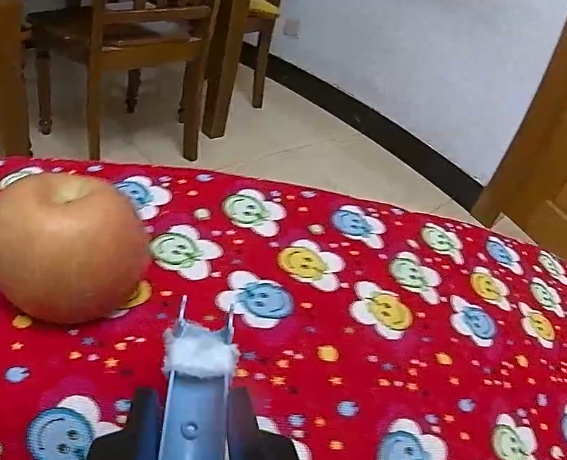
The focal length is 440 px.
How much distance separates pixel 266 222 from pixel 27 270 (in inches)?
5.99

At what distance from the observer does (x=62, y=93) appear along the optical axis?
5.008ft

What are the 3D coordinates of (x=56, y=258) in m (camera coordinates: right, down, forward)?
(-0.087, 0.010, 0.152)

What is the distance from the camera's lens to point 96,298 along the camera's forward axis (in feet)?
0.547

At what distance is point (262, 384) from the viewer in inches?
7.14

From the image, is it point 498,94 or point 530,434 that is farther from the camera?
point 498,94

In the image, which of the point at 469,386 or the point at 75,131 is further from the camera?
the point at 75,131

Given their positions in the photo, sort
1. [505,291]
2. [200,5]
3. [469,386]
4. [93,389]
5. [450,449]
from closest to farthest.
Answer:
[93,389]
[450,449]
[469,386]
[505,291]
[200,5]

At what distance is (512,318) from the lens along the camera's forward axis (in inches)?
10.80

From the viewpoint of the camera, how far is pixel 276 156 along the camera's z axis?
1.514 metres

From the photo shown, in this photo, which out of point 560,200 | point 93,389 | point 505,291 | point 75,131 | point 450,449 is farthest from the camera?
point 560,200

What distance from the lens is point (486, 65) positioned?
1.408 metres

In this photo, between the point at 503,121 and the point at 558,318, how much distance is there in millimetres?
1380

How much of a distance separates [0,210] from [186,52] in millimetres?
1043

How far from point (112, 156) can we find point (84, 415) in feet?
4.061

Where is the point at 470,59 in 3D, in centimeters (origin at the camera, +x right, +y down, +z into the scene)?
(72.4, -65.1, 144.8)

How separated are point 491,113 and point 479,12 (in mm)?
380

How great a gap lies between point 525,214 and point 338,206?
1685 millimetres

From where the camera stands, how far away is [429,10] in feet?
4.838

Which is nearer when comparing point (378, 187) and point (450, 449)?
point (450, 449)

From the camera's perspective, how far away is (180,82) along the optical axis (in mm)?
1824

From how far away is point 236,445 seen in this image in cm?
8.7

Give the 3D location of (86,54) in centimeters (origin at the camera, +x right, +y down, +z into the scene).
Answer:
(-43.4, -42.6, 88.1)
